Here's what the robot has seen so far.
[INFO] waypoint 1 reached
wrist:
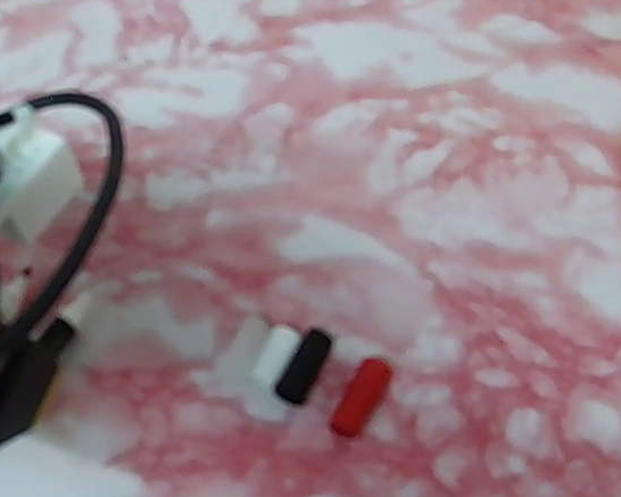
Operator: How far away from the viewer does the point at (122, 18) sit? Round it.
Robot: 0.53 meters or so.
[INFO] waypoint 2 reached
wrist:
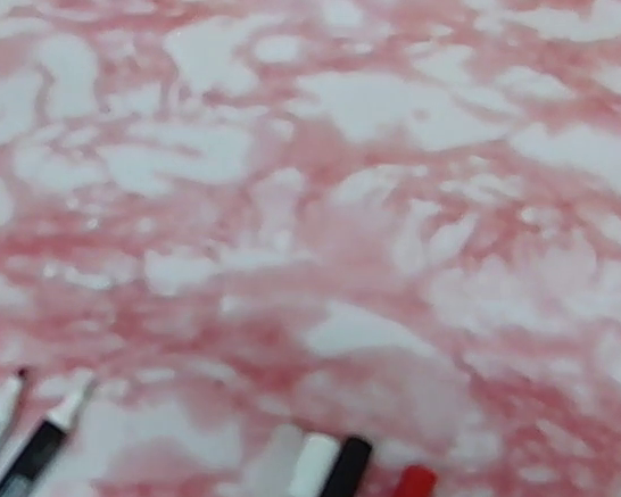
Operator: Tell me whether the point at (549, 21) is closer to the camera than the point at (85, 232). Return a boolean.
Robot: false
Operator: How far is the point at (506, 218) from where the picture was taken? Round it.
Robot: 0.42 meters, roughly.
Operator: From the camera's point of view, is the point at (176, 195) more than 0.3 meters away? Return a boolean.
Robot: true
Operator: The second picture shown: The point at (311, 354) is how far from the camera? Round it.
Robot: It's 0.38 meters away.
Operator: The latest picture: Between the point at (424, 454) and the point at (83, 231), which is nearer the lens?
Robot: The nearer one is the point at (424, 454).
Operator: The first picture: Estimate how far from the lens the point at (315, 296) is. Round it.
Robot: Its depth is about 0.40 meters.
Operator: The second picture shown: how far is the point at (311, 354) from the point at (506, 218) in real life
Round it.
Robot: Looks like 0.14 meters.
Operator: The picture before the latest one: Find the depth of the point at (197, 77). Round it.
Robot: It's roughly 0.49 meters from the lens.
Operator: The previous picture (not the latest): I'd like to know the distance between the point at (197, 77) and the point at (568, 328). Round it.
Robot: About 0.28 meters apart.
